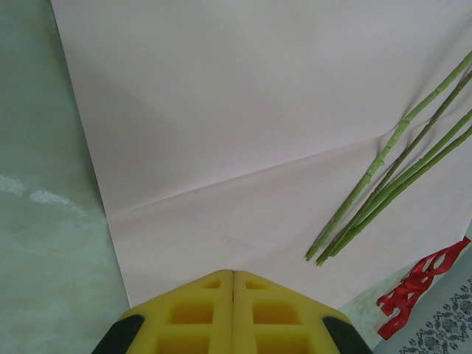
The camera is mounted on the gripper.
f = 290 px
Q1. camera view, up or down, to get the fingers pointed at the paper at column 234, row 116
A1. Shift up.

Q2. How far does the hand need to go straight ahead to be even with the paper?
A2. 80 millimetres along the approach axis.

